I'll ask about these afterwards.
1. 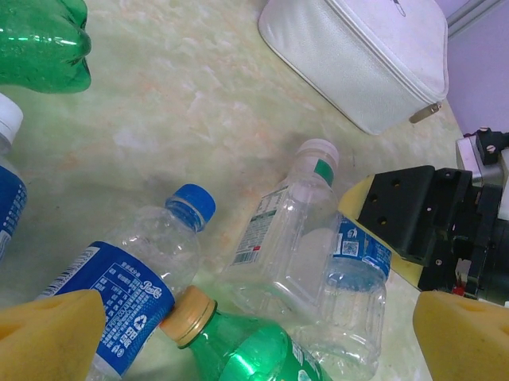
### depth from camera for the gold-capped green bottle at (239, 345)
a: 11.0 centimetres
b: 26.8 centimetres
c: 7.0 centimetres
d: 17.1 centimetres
d

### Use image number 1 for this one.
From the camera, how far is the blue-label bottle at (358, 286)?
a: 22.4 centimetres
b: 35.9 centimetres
a

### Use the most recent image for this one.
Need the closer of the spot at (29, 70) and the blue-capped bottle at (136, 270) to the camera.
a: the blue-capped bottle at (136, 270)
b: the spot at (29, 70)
a

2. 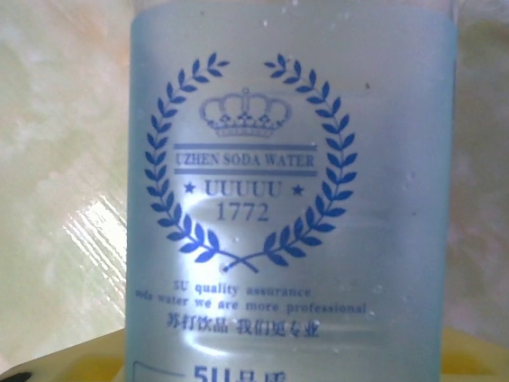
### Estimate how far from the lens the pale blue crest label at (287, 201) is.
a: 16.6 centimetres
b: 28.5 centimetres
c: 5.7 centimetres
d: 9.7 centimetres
c

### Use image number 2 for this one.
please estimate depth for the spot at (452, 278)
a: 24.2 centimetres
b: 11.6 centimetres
b

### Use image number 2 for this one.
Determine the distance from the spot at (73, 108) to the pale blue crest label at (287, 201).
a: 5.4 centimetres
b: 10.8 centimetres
b

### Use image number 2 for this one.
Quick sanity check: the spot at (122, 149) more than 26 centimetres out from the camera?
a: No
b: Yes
a

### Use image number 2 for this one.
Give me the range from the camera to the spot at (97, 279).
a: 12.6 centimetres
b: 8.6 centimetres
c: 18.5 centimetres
a

